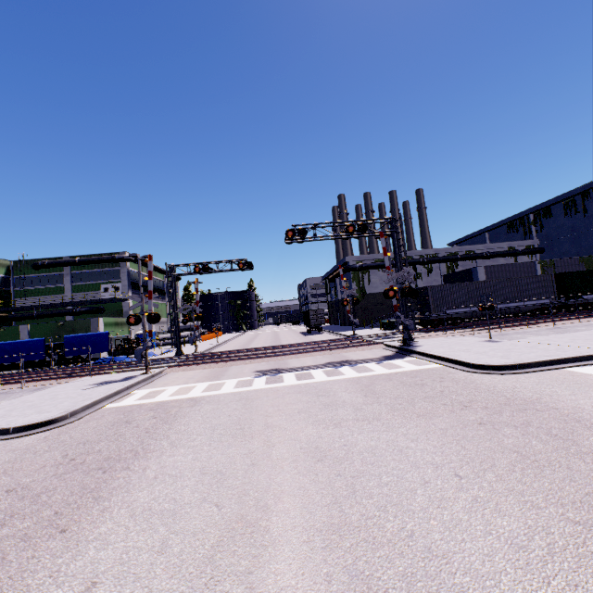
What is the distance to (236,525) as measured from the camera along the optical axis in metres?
4.21

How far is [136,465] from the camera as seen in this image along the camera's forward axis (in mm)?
6457

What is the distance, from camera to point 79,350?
91.5 feet

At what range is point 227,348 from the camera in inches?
1332

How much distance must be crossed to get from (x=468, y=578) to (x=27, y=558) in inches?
217

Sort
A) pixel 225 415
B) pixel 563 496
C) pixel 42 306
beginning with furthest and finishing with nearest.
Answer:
1. pixel 42 306
2. pixel 225 415
3. pixel 563 496

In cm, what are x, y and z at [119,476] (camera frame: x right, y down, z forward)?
(-361, 367, 604)

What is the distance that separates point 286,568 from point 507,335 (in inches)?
867

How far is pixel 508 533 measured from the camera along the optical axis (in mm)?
3582

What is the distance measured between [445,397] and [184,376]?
559 inches

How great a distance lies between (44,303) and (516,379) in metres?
55.5

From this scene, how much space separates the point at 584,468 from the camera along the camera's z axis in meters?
4.70

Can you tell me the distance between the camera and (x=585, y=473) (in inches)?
180

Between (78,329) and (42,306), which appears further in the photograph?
(42,306)

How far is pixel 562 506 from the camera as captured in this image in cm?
393

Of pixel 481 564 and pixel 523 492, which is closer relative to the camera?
pixel 481 564

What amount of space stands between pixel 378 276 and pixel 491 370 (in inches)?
1372

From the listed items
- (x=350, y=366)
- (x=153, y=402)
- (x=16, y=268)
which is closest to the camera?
(x=153, y=402)

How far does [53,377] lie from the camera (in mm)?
20078

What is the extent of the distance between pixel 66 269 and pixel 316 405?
162ft

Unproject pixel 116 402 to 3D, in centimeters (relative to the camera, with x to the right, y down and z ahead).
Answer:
(-772, 454, 1270)

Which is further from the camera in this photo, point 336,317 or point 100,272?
point 336,317

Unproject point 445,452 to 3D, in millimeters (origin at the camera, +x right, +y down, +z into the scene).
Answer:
(2827, 2968, 5637)
